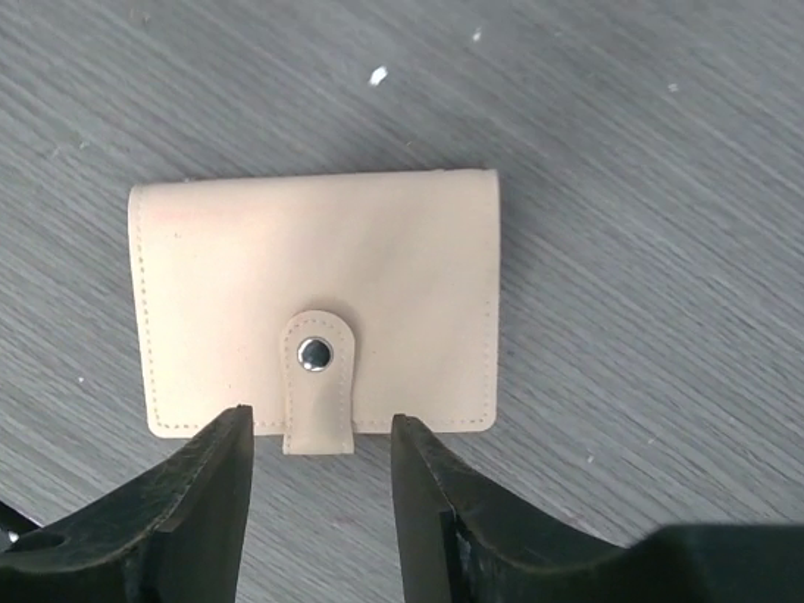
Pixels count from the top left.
where is the bare metal snap @ (313,349) relative to the snapped-shut card holder @ (318,278) in camera left/right, up/down, forward/back terms? Round it.
left by 0.00 meters, then down by 0.02 meters, then forward by 0.00 meters
Is the snapped-shut card holder @ (318,278) more than 0.2 meters wide? Yes or no?
no
